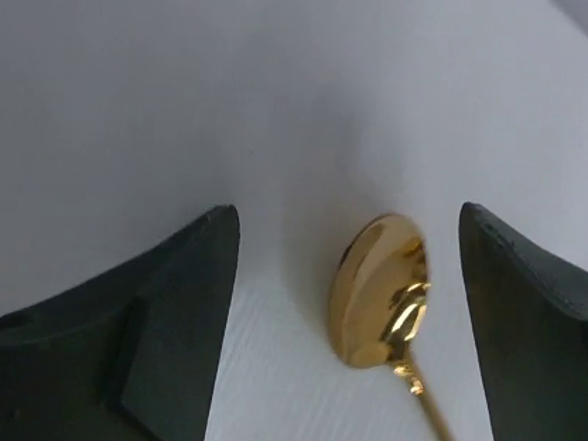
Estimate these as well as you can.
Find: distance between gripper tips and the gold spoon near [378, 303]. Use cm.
3.1 cm.
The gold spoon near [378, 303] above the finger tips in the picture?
No.
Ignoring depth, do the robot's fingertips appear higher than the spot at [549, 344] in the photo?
Yes.
